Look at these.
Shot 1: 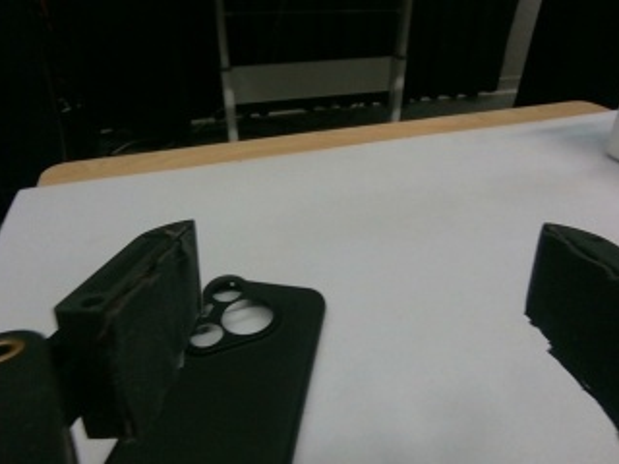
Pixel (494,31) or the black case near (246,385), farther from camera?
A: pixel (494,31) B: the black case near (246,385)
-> A
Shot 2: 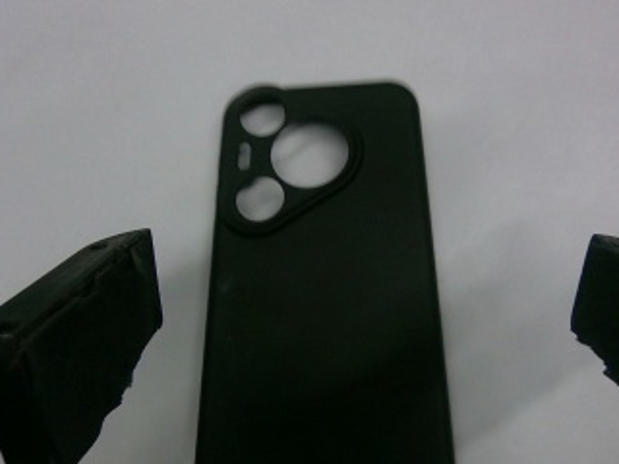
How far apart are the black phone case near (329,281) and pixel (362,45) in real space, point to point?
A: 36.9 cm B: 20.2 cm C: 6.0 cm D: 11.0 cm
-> D
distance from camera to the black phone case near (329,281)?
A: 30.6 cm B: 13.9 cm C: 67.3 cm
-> B
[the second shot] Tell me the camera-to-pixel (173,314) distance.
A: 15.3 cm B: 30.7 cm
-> A
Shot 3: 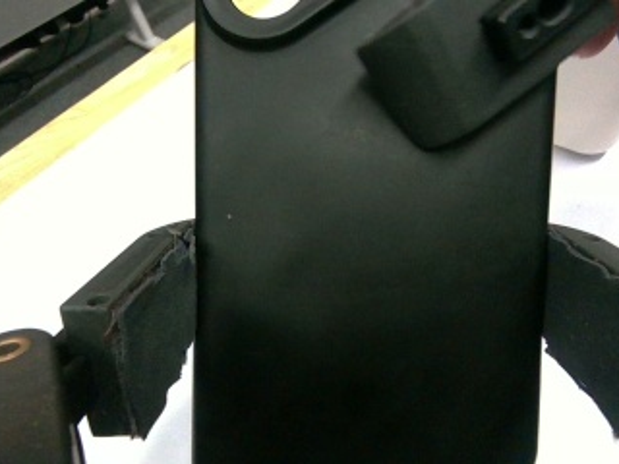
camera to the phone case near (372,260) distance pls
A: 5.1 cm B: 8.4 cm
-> B
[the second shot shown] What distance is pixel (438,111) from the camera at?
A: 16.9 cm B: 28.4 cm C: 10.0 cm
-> A
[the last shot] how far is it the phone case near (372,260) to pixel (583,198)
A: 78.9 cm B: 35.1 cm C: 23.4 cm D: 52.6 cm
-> C
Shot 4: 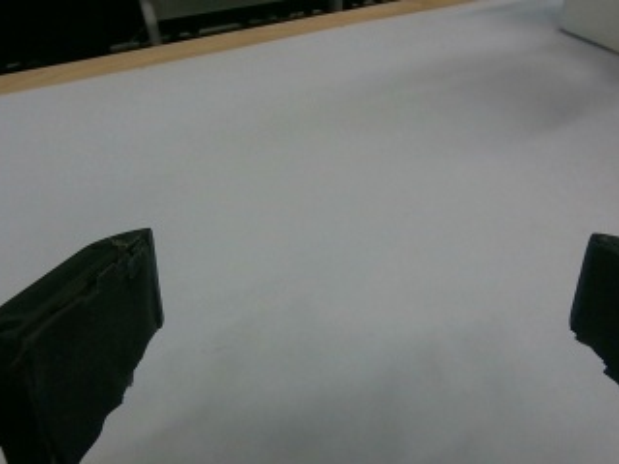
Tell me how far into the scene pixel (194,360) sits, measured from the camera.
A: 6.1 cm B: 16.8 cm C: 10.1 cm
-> B
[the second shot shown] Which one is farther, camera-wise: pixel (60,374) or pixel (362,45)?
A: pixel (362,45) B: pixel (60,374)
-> A
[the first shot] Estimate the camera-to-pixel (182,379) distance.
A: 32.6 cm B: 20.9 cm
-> B
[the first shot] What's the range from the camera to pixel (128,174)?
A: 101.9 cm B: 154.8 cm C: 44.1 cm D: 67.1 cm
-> C
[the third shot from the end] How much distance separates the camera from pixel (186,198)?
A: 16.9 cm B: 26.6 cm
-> A
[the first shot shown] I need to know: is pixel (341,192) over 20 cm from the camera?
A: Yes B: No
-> A
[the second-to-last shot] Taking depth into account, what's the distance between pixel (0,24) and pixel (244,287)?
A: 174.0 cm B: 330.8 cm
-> A
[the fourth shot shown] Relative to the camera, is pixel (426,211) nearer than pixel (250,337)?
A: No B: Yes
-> A
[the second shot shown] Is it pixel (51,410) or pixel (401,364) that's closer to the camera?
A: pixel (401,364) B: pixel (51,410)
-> B
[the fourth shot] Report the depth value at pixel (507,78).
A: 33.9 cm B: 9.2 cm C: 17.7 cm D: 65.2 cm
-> A
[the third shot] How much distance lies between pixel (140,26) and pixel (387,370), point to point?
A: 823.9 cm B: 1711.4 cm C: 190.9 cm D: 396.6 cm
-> C
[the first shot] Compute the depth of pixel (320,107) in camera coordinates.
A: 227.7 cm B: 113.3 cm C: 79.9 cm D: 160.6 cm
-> A
